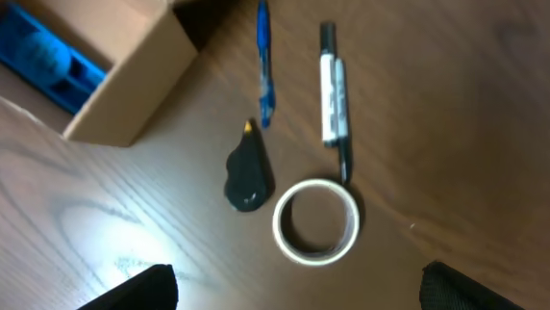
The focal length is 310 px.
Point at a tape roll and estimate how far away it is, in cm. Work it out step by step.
Location: (322, 258)
Edges: (272, 222), (359, 222)
Apparent size = 359 − 272 = 87 px
Physical size ≈ 9.1 cm
Depth = focal length × physical size / apparent size = 310 × 9.1 / 87 = 32.4 cm
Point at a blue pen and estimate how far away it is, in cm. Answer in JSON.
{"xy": [266, 90], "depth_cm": 34.7}
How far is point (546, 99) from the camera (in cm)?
36.3
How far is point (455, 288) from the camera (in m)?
0.076
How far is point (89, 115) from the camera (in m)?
0.247
